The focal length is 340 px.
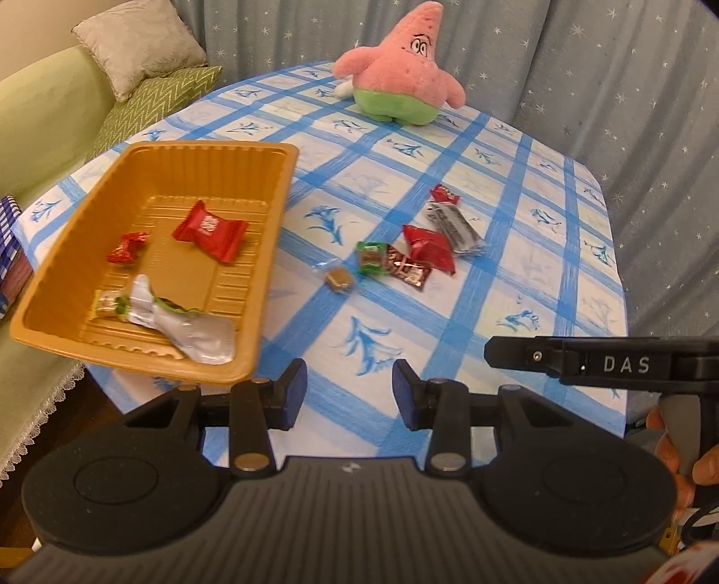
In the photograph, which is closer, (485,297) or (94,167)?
(485,297)

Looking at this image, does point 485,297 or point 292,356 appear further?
point 485,297

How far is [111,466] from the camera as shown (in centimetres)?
4.8

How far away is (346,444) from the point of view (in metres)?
0.221

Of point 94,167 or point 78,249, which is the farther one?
point 94,167

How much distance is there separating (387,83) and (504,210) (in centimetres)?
27.5

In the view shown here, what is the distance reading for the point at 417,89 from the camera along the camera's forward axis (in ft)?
1.551

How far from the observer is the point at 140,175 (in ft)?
1.067

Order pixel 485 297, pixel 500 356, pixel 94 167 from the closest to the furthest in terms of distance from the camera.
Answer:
pixel 500 356 < pixel 485 297 < pixel 94 167

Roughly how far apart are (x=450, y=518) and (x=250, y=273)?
287 millimetres

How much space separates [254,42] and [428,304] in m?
1.132

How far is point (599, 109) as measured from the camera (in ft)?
1.846

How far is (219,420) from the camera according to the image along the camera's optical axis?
0.088m

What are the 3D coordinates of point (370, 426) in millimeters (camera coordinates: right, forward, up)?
(15, 232, -105)

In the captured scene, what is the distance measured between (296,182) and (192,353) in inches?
10.09

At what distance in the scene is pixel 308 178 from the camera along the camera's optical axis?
41.4 centimetres

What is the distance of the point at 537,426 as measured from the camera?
7.4cm

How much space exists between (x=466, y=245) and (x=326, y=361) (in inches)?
7.78

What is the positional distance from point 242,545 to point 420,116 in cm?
61.0

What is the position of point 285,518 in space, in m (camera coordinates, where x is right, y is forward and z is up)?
(-0.011, 0.045, -0.039)

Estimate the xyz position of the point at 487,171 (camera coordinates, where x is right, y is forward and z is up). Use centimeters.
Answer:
(22.5, 49.9, 18.6)

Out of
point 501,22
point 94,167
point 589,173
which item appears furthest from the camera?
point 589,173

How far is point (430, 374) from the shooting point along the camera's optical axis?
26.5 cm
